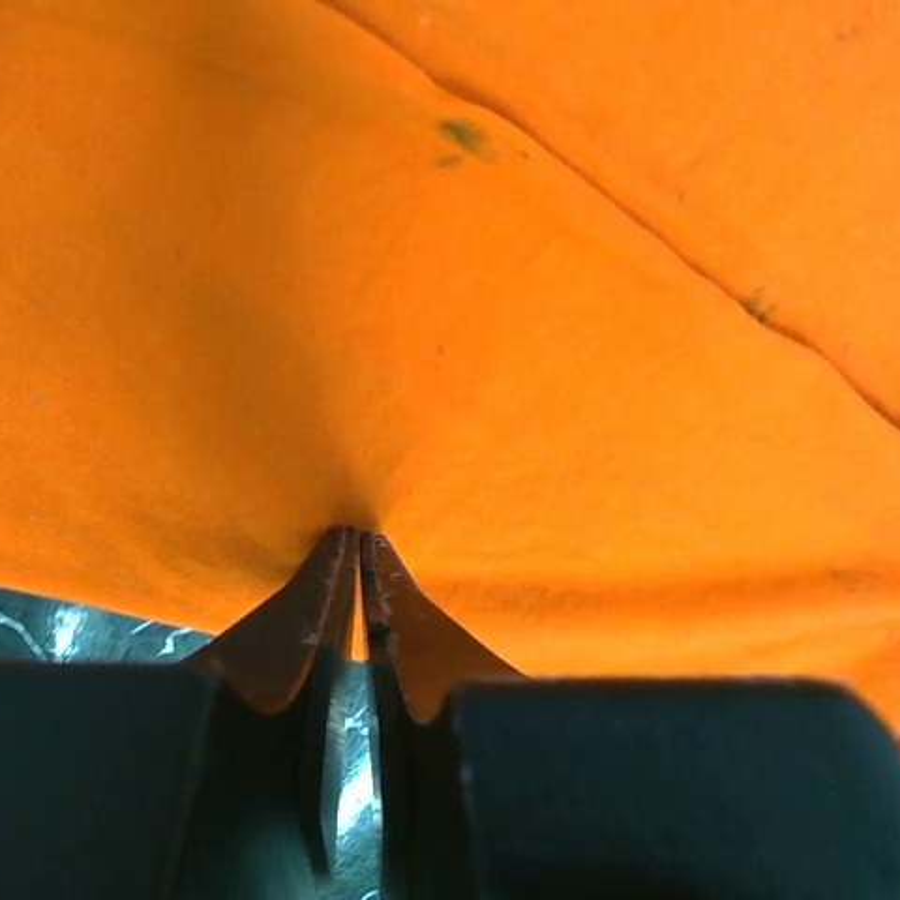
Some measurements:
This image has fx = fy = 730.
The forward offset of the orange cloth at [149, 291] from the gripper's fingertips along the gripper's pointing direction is 14 millimeters.
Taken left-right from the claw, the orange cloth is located 33 millimeters to the left.
